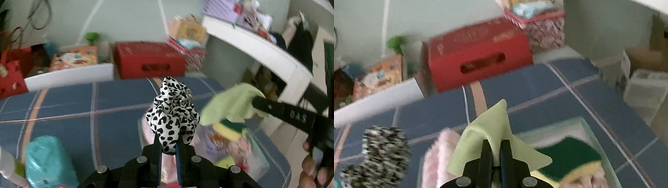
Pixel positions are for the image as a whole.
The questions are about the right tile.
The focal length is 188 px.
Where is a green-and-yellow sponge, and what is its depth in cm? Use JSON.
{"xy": [569, 155], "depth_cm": 23.0}
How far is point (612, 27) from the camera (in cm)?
96.1
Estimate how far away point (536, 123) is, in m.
0.352
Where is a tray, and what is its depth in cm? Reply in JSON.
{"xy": [607, 165], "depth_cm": 22.8}
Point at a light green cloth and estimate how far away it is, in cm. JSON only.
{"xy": [476, 132], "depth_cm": 12.2}
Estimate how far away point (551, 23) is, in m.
0.647
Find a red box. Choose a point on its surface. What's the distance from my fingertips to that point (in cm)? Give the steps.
Where the fingertips would meet: at (494, 147), depth: about 12.9 cm
Red box: at (478, 54), depth: about 58.0 cm
Forward = object depth - fingertip depth = 58.0 - 12.9 = 45.1 cm
Right of the fingertips: about -4.7 cm
Down from the fingertips: about -16.4 cm
Distance = sqrt(forward^2 + right^2 + down^2) = sqrt(45.1^2 + (-4.7)^2 + (-16.4)^2) = 48.2 cm
